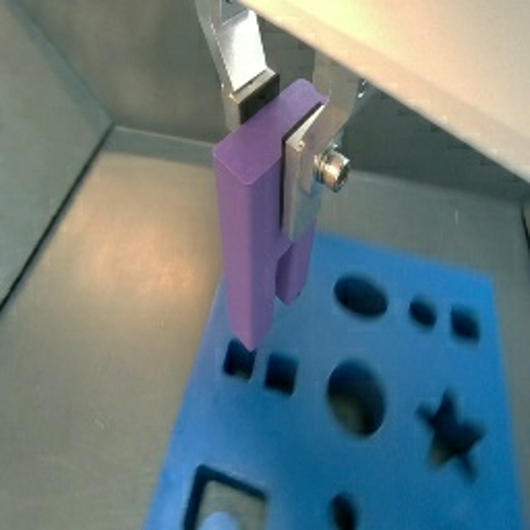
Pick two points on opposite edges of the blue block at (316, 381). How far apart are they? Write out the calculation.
Real size ≈ 23.7 cm
Edge pixels: (189, 381), (504, 381)
Size in pixels = 504 - 189 = 315 px
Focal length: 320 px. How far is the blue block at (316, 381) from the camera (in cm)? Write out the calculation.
Depth = focal length × real size / size in pixels = 320 × 23.7 / 315 = 24.1 cm
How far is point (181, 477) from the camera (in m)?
0.216
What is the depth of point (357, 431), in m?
0.272
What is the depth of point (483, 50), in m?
0.060
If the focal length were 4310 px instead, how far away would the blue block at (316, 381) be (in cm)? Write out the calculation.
Depth = focal length × real size / size in pixels = 4310 × 23.7 / 315 = 324.3 cm
